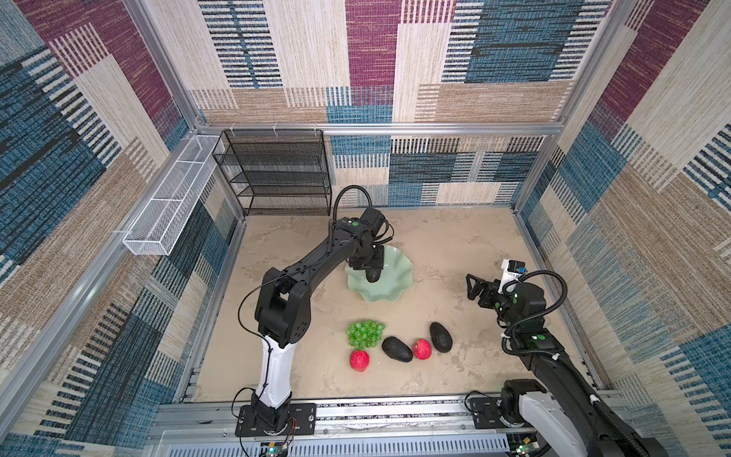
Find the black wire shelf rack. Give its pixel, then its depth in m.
(284, 171), 1.123 m
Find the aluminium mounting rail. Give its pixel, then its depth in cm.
(434, 416), 76.9 cm
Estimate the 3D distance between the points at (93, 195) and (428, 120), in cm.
91.1
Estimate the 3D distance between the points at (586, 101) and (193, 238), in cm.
129.6
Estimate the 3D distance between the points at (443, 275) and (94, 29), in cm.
110.1
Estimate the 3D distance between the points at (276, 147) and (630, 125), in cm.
103.9
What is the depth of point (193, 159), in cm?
91.1
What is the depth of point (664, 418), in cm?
66.6
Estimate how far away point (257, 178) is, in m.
1.140
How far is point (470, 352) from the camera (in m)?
0.858
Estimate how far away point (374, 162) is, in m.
1.106
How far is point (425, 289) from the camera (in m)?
0.993
